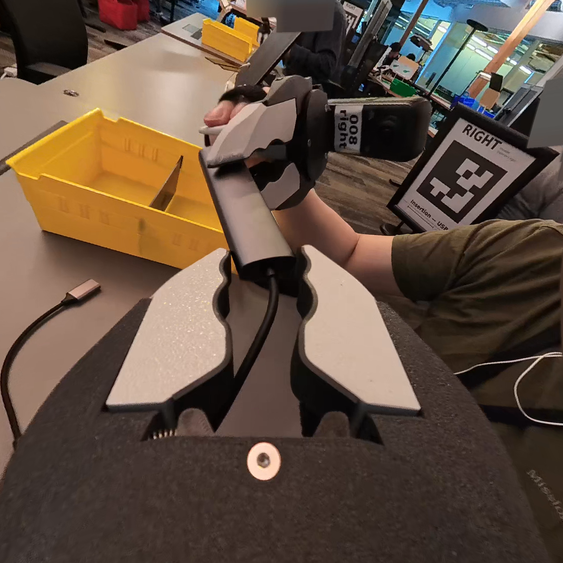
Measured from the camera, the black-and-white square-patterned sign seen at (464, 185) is 0.71m away.
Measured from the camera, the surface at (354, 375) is 0.07m away.
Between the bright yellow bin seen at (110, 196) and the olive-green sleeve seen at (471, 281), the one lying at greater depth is the olive-green sleeve.
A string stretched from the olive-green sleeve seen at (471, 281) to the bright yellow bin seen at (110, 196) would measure 0.47m.
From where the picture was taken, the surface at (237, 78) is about 0.91m away.
